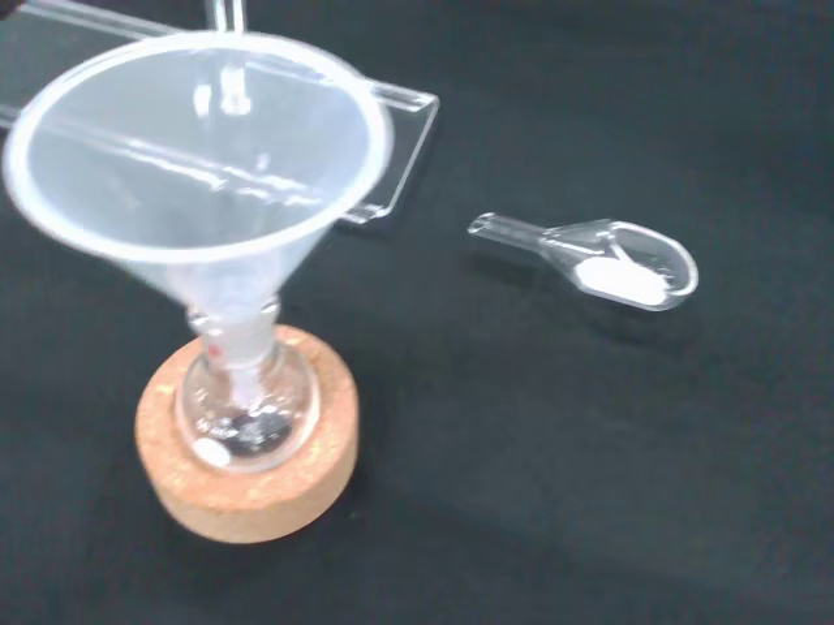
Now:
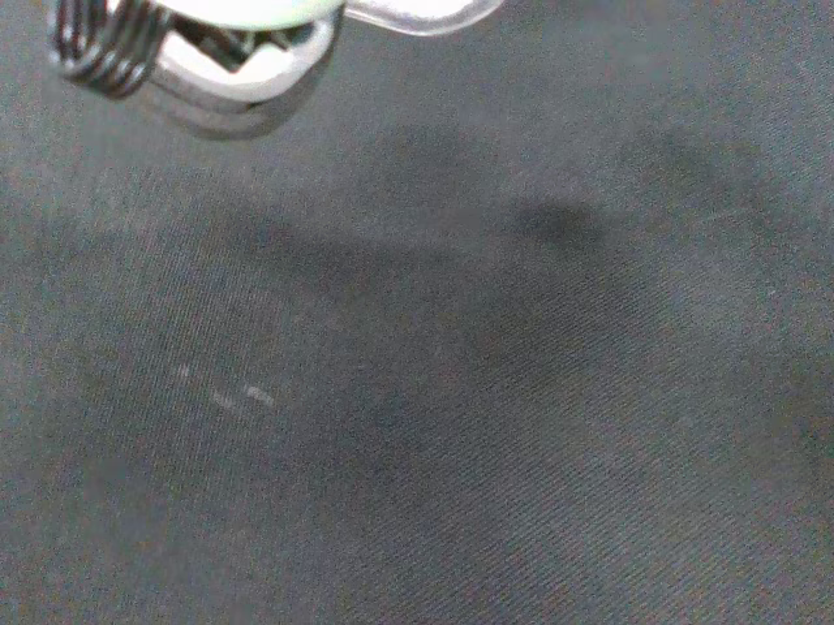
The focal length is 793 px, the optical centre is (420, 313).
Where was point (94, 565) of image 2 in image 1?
[568, 470]
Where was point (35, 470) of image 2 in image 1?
[540, 429]
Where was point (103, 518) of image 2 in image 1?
[569, 453]
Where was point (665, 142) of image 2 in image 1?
[815, 330]
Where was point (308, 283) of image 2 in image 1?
[643, 370]
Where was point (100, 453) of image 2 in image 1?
[564, 427]
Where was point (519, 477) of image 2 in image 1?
[736, 471]
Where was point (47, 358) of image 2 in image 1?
[537, 384]
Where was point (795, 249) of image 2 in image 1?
out of view
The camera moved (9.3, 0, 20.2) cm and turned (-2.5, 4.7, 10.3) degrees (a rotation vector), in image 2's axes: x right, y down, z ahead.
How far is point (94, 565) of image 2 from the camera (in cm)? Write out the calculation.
Same point in image 1: (568, 470)
Lens distortion: small
Without the rotation = (568, 470) rotated by (2.5, -4.7, -10.3) degrees = (523, 410)
Parallax in x = 523 − 94 = 429 px
Pixels from centre = 523 − 420 = 103 px
Depth = (focal length × move right − pixels from centre × move ahead) ÷ parallax = (793 × 9.3 − 103 × 20.2) ÷ 429 = (7374.9 − 2080.6) ÷ 429 = 5294.3 ÷ 429 = 12.3 cm
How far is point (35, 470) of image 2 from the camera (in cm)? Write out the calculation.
Same point in image 1: (540, 429)
Lens distortion: small
Without the rotation = (540, 429) rotated by (2.5, -4.7, -10.3) degrees = (489, 376)
Parallax in x = 489 − 35 = 454 px
Pixels from centre = 489 − 420 = 69 px
Depth = (focal length × move right − pixels from centre × move ahead) ÷ parallax = (793 × 9.3 − 69 × 20.2) ÷ 454 = (7374.9 − 1393.8) ÷ 454 = 5981.1 ÷ 454 = 13.2 cm
